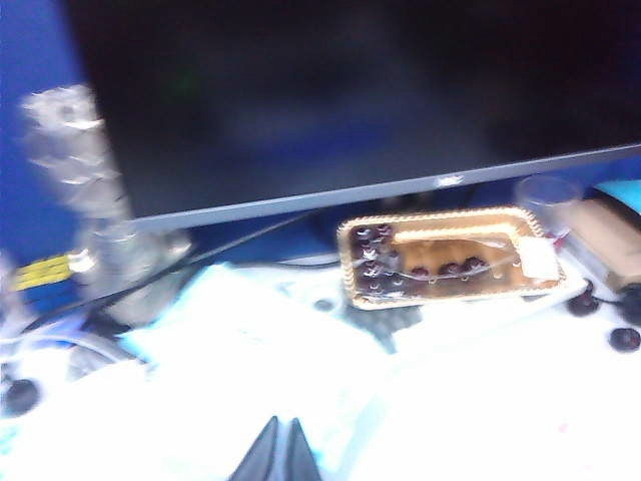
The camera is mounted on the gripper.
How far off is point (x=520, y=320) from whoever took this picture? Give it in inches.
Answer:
Approximately 21 inches
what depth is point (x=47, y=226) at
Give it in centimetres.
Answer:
Approximately 55 centimetres
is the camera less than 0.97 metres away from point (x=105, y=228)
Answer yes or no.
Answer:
Yes
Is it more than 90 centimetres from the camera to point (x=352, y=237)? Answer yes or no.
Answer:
No
